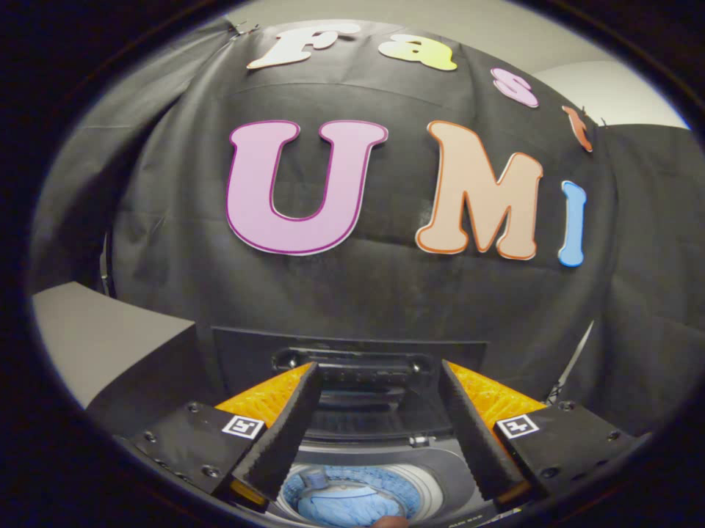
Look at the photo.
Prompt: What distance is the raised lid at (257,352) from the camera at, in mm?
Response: 246

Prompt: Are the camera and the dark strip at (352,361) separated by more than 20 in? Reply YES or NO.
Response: NO

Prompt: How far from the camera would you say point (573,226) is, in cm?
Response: 45.6

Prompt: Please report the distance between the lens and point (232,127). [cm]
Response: 39.3

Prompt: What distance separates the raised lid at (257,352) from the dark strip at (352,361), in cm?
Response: 11.1

